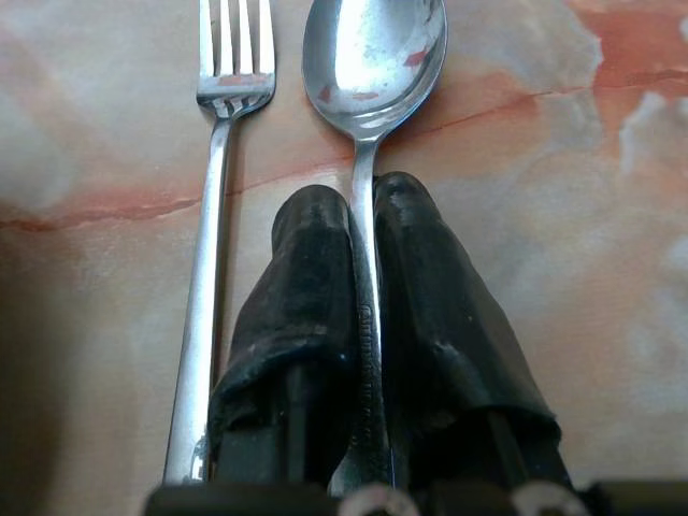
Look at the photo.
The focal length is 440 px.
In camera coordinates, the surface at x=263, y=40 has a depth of 4.7 in.
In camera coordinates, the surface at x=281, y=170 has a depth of 4.6 in.
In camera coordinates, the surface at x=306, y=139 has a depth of 4.5 in.
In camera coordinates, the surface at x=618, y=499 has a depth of 2.9 in.
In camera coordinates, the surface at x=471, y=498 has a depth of 3.0 in.
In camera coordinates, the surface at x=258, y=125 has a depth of 4.5 in.
